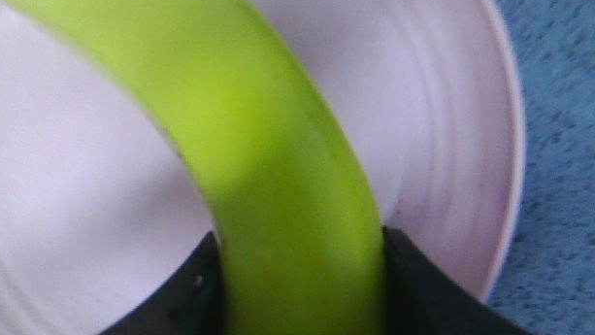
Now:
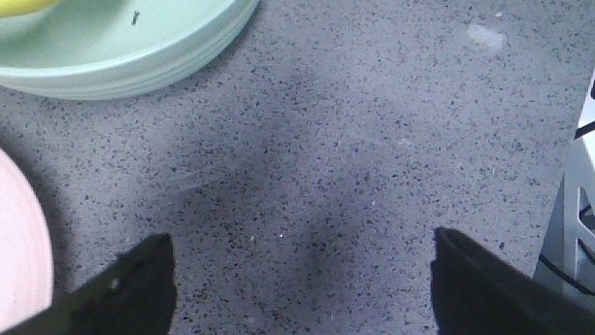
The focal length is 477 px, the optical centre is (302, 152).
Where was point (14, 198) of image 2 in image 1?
[466, 68]
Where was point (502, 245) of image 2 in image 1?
out of view
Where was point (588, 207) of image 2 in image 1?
out of view
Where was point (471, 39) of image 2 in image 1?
out of view
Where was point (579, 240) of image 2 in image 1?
out of view
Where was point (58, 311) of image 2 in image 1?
on the gripper
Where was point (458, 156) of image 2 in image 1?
out of view
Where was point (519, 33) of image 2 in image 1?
out of view
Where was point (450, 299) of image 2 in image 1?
on the gripper
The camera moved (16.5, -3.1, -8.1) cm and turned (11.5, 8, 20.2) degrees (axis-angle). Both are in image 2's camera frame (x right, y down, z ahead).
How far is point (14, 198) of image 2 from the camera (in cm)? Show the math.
Same point in image 1: (466, 68)
Lens distortion: small
With the camera's turn undone = (466, 68) rotated by (-11.5, -8, -20.2) degrees = (372, 127)
Shift in x = 372 - 14 = 358 px
Pixels from centre = 372 - 302 = 70 px
Depth = (focal length * move right - pixels from centre * move ahead) / shift = (477 * 16.5 - 70 * (-8.1)) / 358 = (7870.5 - (-567)) / 358 = 8437.5 / 358 = 23.6 cm
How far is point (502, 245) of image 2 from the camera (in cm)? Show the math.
Same point in image 1: out of view, so can't triangulate
Estimated depth: about 26.5 cm
